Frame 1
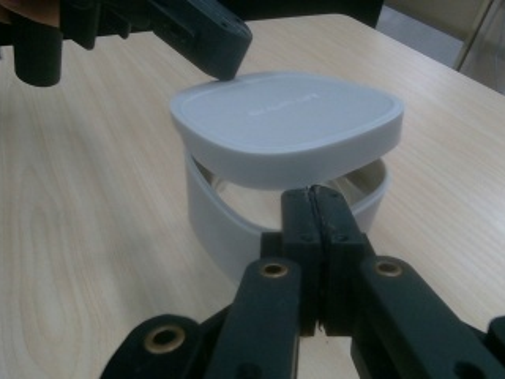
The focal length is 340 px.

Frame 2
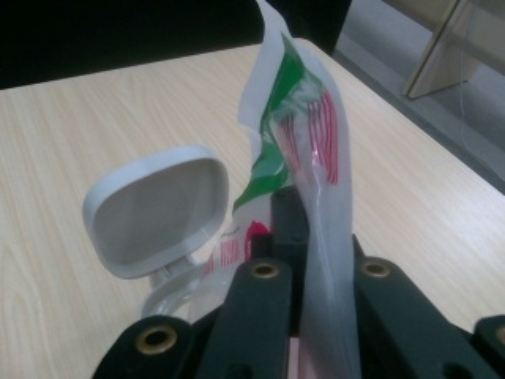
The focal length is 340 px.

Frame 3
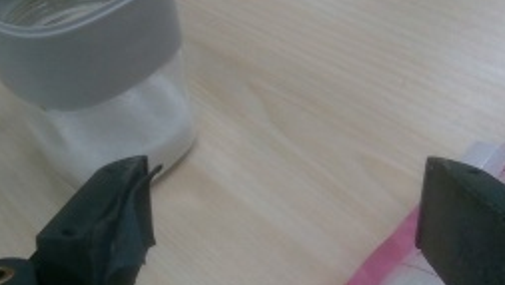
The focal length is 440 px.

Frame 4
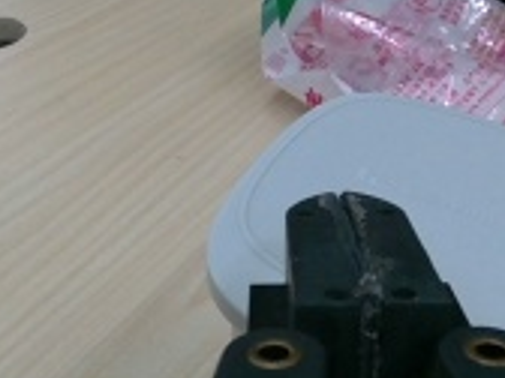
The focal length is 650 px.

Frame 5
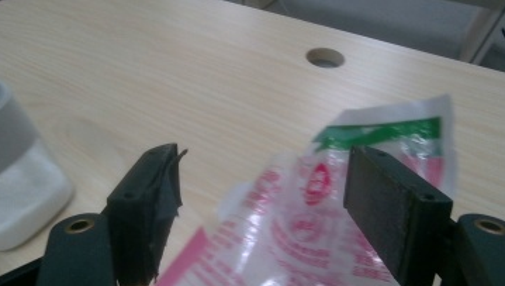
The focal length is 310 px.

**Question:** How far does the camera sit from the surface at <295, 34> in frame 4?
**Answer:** 13.8 in

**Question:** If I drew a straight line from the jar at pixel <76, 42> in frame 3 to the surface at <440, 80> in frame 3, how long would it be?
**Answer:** 8.8 in

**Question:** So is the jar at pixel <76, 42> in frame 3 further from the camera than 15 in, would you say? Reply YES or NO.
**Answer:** NO

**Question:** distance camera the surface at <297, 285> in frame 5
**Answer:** 6.1 in

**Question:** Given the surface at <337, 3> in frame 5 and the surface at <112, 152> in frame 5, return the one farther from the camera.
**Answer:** the surface at <337, 3> in frame 5

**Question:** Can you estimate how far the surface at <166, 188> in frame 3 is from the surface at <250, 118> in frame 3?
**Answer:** 2.6 in

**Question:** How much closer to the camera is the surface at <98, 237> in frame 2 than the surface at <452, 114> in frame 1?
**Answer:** 8.8 in

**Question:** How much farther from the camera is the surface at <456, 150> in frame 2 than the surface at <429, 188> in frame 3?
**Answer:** 54.6 in

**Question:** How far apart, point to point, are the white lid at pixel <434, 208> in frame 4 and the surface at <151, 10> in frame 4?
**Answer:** 15.0 in

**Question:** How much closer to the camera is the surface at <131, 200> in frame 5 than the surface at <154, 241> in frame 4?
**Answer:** 8.9 in

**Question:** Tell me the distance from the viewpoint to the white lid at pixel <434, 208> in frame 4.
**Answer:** 5.2 in

